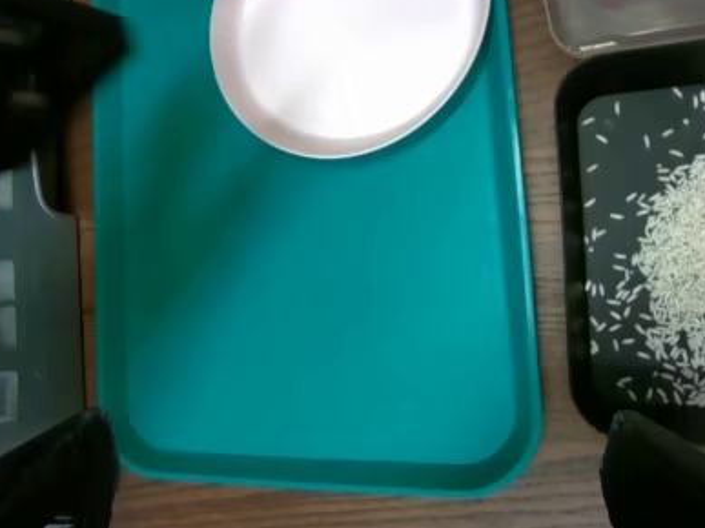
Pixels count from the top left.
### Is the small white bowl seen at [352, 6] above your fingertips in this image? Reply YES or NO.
YES

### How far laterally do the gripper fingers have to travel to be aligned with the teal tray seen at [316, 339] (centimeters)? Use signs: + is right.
-2.8

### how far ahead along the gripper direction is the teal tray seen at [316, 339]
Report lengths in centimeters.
24.0

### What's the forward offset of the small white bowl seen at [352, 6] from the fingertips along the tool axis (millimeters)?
332

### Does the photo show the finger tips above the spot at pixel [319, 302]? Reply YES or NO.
NO

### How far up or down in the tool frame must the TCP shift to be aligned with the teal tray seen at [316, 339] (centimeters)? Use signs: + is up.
-15.1

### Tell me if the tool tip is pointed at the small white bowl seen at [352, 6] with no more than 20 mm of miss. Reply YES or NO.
NO

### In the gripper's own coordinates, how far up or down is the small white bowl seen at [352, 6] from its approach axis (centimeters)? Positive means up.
4.2

